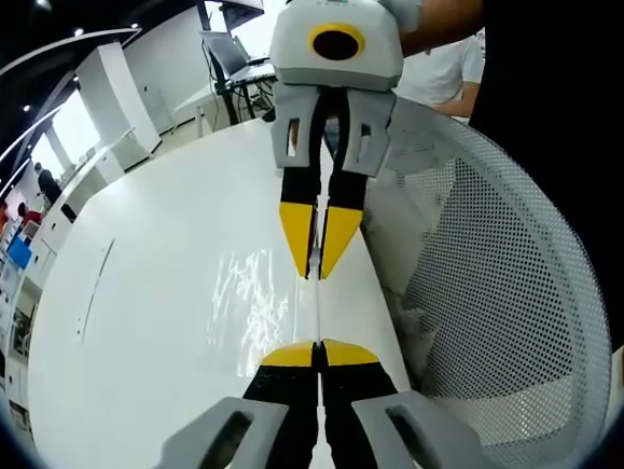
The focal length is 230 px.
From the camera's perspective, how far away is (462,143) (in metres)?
0.178

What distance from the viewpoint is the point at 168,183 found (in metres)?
0.539

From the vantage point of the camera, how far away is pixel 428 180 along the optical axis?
235 millimetres

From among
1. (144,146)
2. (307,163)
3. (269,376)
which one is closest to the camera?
(269,376)

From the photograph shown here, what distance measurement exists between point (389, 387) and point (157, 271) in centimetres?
39.9

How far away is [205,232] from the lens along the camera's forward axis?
36.9 cm

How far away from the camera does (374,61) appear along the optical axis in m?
0.096

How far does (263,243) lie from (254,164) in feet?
0.781

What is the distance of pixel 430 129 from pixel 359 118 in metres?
0.140

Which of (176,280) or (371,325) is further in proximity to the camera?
(176,280)

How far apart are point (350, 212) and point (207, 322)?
0.770ft

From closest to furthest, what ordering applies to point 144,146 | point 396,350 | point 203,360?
point 396,350, point 203,360, point 144,146

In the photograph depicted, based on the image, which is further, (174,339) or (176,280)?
(176,280)

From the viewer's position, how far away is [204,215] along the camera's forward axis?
0.402m

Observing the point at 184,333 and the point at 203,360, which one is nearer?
the point at 203,360

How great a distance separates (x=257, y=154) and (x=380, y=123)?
441 millimetres

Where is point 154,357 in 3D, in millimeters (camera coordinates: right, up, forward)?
(-220, -171, 227)

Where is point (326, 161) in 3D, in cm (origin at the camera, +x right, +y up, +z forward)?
(2.7, 14.3, 43.2)

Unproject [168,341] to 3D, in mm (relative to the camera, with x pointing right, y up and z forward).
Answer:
(-197, -146, 243)

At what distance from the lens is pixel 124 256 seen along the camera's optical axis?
38.0cm

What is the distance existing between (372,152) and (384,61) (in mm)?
59

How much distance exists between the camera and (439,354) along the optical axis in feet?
0.616

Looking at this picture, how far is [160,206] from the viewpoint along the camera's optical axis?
46.9 cm
